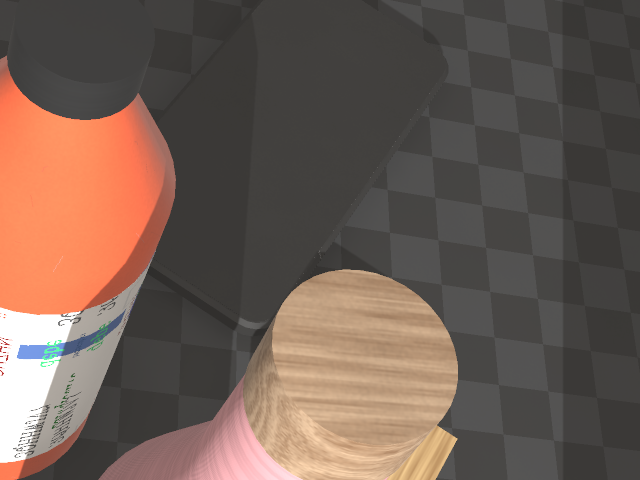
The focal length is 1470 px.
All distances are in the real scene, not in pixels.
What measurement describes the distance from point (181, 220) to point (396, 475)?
0.122 m

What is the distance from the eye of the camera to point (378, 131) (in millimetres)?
545

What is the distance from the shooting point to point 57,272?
340 millimetres

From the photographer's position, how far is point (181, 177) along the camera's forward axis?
507 millimetres

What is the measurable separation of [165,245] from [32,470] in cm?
9.1

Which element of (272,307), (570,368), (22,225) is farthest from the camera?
(570,368)

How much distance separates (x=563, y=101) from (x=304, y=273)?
154 millimetres

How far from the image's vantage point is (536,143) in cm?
57.8

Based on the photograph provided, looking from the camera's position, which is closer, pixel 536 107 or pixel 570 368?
pixel 570 368

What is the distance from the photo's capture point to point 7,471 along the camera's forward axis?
1.421 ft

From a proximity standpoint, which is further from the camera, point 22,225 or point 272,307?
point 272,307

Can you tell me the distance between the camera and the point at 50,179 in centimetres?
32.8

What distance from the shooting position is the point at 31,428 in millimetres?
411

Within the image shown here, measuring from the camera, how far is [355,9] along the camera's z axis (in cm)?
57.5

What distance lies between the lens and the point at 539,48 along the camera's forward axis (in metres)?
0.606

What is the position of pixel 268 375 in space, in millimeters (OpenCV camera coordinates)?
(-8, 20, 221)

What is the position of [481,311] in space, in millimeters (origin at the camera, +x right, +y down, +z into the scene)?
(58, 26, 526)

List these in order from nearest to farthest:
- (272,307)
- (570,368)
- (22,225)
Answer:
(22,225) → (272,307) → (570,368)

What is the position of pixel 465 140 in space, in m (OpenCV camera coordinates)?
(0.056, -0.038, 0.567)

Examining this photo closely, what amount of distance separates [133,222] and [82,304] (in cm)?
2.6

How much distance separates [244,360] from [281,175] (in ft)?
0.238

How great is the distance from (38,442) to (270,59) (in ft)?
0.618

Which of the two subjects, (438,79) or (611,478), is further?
(438,79)
